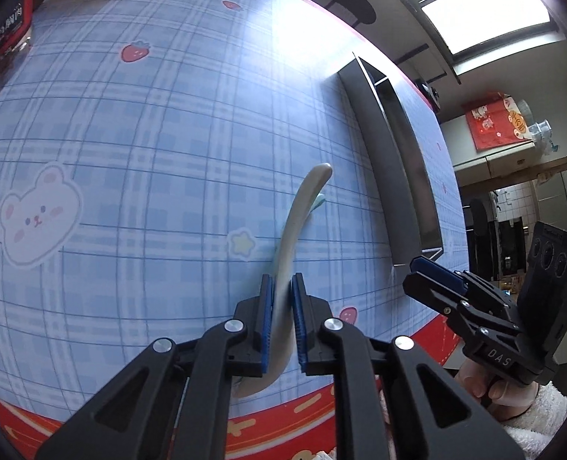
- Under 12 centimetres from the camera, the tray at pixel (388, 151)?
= no
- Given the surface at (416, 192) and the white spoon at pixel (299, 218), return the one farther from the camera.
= surface at (416, 192)
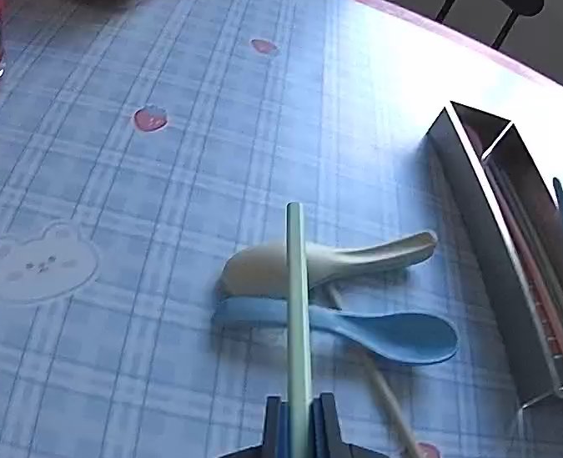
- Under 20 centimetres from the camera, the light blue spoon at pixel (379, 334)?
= no
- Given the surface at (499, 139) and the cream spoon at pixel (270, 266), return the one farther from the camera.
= surface at (499, 139)
